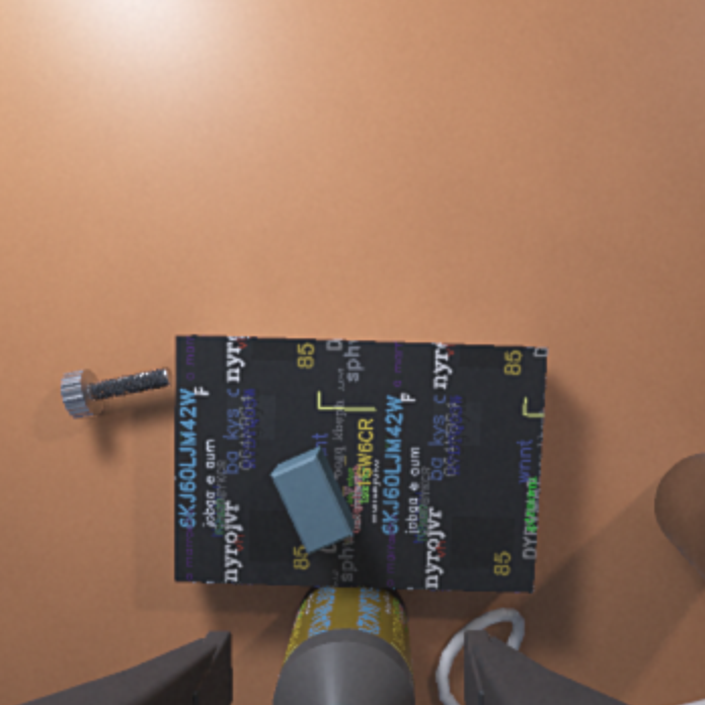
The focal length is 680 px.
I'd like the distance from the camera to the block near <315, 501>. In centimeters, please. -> 29.8 centimeters.
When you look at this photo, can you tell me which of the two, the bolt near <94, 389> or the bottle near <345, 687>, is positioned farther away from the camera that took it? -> The bolt.
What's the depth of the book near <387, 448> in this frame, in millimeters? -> 322 millimeters.
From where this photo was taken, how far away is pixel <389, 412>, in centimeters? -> 32.1 centimeters.
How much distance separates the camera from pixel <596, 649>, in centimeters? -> 34.8 centimeters.
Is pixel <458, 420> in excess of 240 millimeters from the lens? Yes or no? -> Yes.
